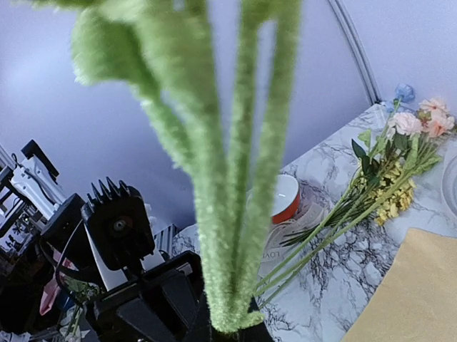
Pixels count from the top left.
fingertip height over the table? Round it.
About 27 centimeters
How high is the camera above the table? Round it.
About 35 centimeters
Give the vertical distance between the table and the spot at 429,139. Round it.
About 3 centimeters
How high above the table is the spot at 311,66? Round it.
About 17 centimeters
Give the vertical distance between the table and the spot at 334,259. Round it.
About 0 centimeters
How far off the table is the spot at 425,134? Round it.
About 4 centimeters
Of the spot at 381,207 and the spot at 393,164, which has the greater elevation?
The spot at 393,164
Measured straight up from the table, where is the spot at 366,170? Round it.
About 5 centimeters
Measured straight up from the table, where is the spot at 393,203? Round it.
About 2 centimeters
